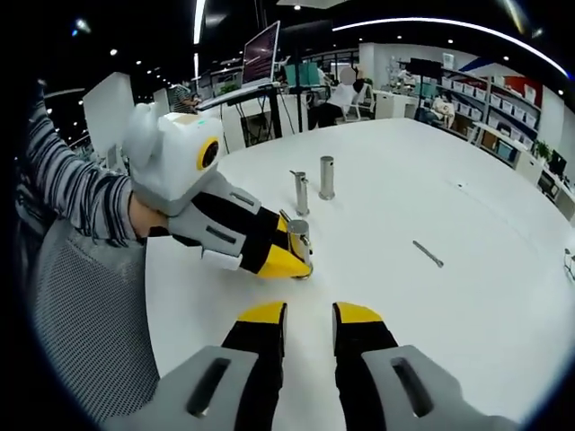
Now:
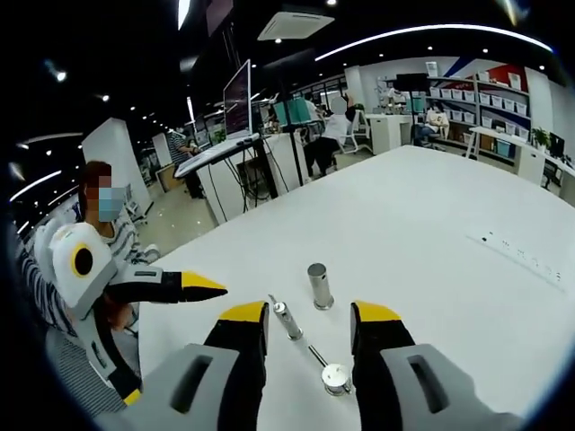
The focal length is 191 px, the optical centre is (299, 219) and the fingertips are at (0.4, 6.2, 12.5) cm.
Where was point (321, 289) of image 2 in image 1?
[327, 180]
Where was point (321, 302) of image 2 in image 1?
[325, 192]
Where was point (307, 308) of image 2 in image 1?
[313, 197]
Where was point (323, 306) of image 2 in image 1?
[326, 196]
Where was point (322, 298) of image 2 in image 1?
[327, 189]
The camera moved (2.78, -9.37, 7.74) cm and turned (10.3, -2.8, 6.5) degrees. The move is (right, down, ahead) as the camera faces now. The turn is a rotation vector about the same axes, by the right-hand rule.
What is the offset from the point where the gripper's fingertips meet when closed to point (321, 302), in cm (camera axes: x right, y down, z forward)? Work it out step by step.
Match in image 1: (325, 192)
Lens distortion: too large to triangulate
Depth: about 20.6 cm
Right of the camera: about 2.6 cm
Down from the camera: about 9.6 cm
From the fingertips = (right, down, depth) - fingertips = (2.6, 9.6, 20.6) - (0.4, 6.2, 12.5) = (2.2, 3.4, 8.1) cm
Is that point where the fingertips would close? no
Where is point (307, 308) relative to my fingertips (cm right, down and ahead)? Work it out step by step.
Match in image 1: (313, 197)
Lens distortion: too large to triangulate
Depth: about 22.1 cm
Right of the camera: about 1.1 cm
Down from the camera: about 11.2 cm
From the fingertips = (right, down, depth) - fingertips = (1.1, 11.2, 22.1) - (0.4, 6.2, 12.5) = (0.7, 5.0, 9.6) cm
Is that point where the fingertips would close? no
